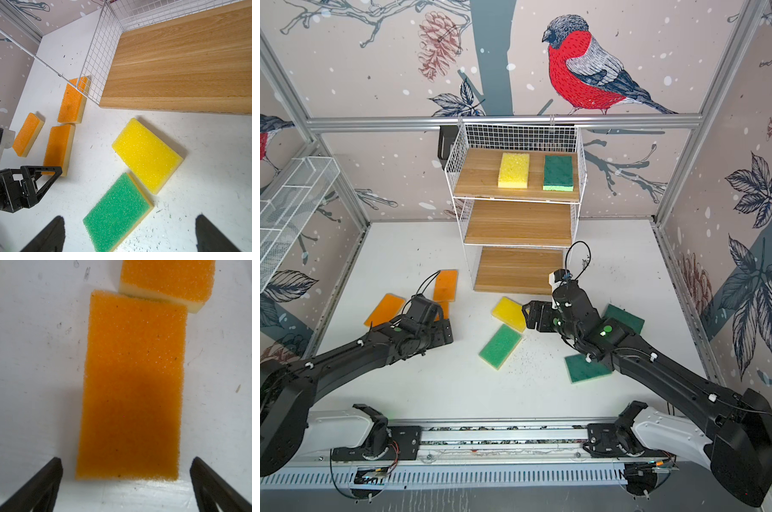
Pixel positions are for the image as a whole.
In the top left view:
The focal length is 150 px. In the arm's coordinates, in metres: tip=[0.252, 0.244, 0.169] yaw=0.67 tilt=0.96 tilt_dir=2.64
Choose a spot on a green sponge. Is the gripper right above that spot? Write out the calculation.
Green sponge: pixel (116, 215)
Where the gripper would land: (180, 209)
Error right in the picture ≈ -0.099 m
Error up in the picture ≈ -0.008 m
Picture right, in the arm's axes = (cos(yaw), sin(yaw)) = (cos(0.67), sin(0.67)) = (0.784, 0.621)
Picture up, in the arm's axes = (-sin(yaw), cos(yaw)) = (-0.621, 0.784)
Move = error right * picture right + error up * picture up = -0.099 * (0.784, 0.621) + (-0.008) * (-0.621, 0.784) = (-0.073, -0.068) m
Goal = tip + move = (0.252, 0.244) + (-0.073, -0.068) = (0.179, 0.176) m
Length of the move = sqrt((-0.073)^2 + (-0.068)^2) = 0.100 m
Lined up (within 0.02 m)? 0.100 >= 0.02, so no
